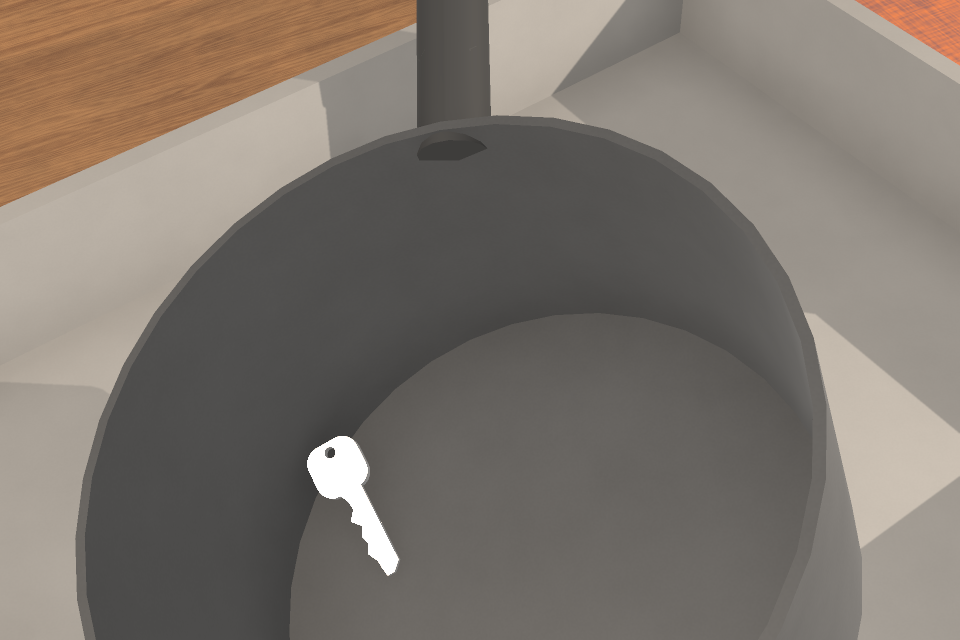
What is the distance between the spot at (x=878, y=313) and the key located at (x=349, y=486), measured point to point? Tell me briefly. Answer: Around 25.9 cm, point to point.
How far is the key located at (x=349, y=486) from me, looking through this camera? Answer in a sentence. Answer: Its depth is about 43.1 cm.
distance camera the spot at (x=881, y=242)
Answer in a sentence. Answer: It's about 58.1 cm away.
The spot at (x=695, y=167) is how far from the camera? Answer in a sentence. Answer: I'd say 62.0 cm.
Does the camera see the spot at (x=598, y=610) at a greater distance than the spot at (x=93, y=65)? Reply YES or NO. Answer: NO
